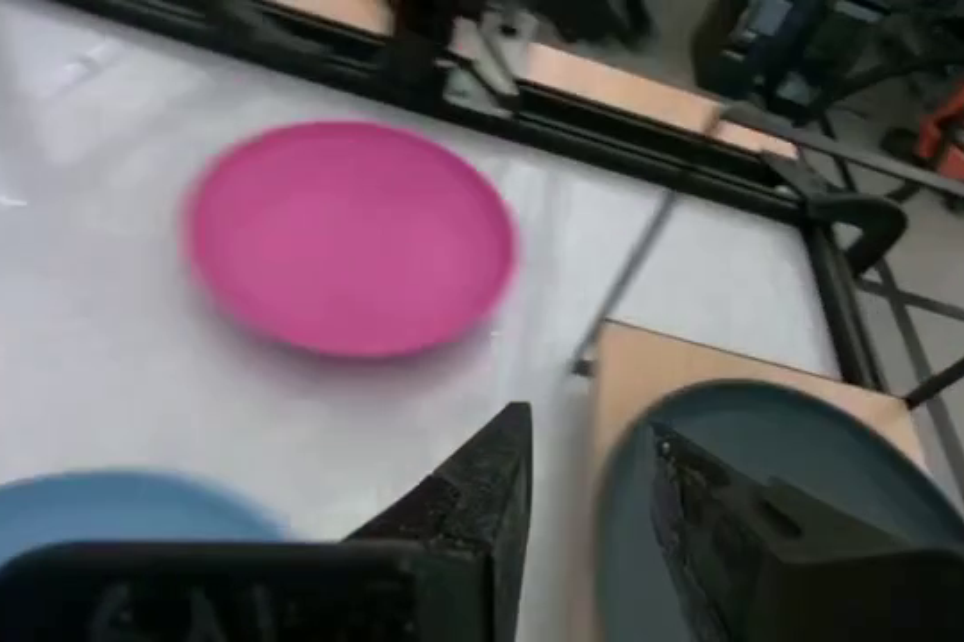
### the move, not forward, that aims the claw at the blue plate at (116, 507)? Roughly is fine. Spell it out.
Left: six inches, down: three inches

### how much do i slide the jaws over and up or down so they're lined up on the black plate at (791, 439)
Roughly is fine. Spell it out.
Right: five inches, down: four inches

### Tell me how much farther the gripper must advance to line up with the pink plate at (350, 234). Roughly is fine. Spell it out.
Ten inches

